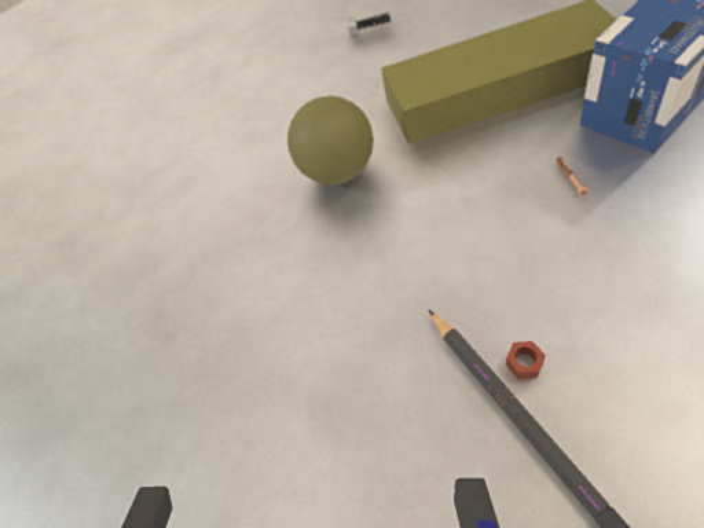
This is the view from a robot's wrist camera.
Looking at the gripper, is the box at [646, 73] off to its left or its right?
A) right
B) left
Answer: A
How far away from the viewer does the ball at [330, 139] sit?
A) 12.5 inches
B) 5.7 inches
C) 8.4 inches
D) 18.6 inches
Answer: A
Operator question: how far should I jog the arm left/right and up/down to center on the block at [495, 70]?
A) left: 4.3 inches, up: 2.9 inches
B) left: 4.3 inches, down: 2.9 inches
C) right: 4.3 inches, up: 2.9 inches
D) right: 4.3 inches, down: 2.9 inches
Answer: C
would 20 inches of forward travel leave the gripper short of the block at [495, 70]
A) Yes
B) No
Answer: B
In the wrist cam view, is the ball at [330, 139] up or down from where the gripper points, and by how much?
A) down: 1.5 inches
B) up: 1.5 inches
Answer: B
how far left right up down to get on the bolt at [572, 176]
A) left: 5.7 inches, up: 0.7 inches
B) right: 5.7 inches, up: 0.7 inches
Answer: B
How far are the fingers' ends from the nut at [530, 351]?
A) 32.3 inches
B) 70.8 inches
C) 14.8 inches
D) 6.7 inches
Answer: D
